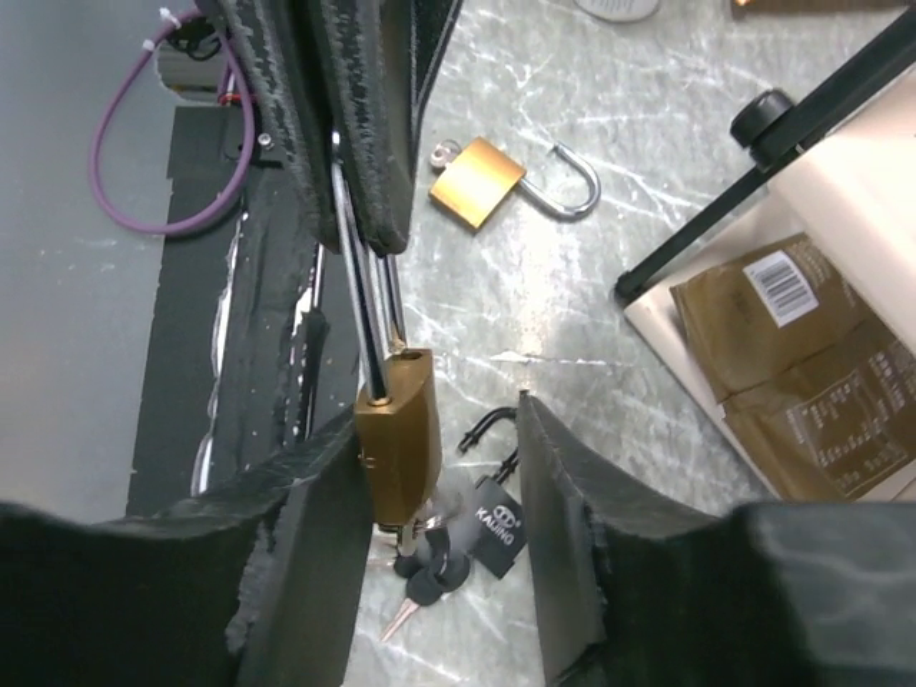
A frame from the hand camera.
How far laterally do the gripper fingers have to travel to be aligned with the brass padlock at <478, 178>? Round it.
0.01 meters to the right
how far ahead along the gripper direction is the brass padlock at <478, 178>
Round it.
0.31 meters
